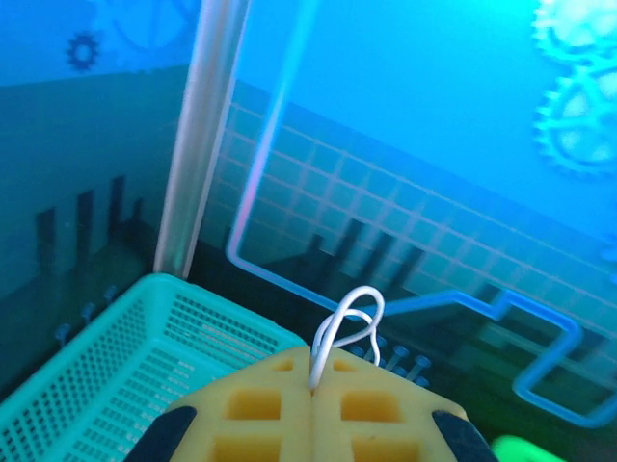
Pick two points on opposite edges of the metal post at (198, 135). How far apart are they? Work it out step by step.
True size ≈ 5.5 cm
Edge pixels: (178, 131), (220, 140)
Size in the image = √((220 − 178)² + (140 − 131)²) = 43 px
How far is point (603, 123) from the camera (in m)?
0.379
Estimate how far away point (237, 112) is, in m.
0.467
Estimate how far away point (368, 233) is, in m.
0.500
